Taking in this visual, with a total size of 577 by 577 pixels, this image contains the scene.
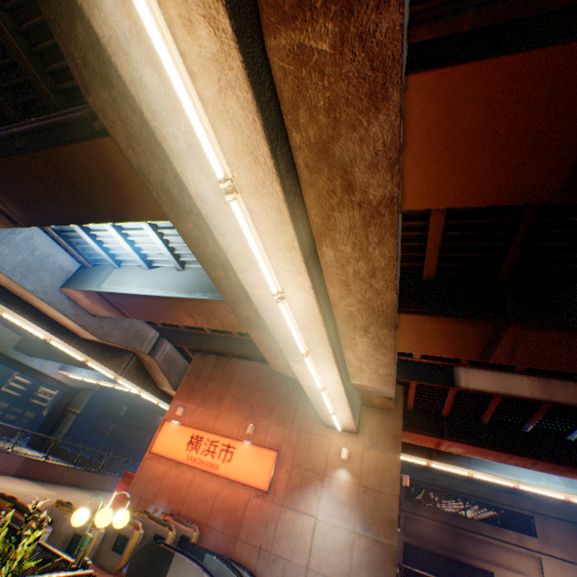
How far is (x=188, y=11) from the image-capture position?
8.57 feet

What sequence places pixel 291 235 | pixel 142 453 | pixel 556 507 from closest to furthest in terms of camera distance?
pixel 291 235 < pixel 556 507 < pixel 142 453

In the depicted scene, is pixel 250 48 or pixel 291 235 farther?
pixel 291 235

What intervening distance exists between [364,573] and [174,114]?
14446 millimetres

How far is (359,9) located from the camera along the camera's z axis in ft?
9.08

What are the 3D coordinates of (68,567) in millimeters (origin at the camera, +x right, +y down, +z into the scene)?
(-3692, 4673, 4832)

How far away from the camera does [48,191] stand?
7.64 metres

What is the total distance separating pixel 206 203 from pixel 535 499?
4070 cm

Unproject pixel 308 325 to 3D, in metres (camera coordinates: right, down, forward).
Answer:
(0.46, 0.84, 6.51)

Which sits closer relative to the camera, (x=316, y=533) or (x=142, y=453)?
(x=316, y=533)

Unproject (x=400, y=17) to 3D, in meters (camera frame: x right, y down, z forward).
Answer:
(1.06, -2.55, 2.72)

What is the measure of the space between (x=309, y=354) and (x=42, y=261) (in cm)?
1215

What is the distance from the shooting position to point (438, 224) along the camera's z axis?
665cm

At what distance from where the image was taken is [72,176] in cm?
692

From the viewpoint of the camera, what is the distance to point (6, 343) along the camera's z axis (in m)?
28.6

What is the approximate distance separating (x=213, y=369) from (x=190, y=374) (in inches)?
57.4

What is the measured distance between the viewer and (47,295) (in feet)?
40.6

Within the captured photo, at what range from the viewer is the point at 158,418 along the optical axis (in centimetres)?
4338

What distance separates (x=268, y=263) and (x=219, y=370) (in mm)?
13548

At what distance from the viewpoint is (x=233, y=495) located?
12742 millimetres

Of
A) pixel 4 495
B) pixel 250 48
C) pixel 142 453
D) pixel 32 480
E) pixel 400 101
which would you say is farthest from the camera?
pixel 142 453

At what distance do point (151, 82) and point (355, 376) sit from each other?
9.03m

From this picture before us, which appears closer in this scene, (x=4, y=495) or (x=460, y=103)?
(x=460, y=103)
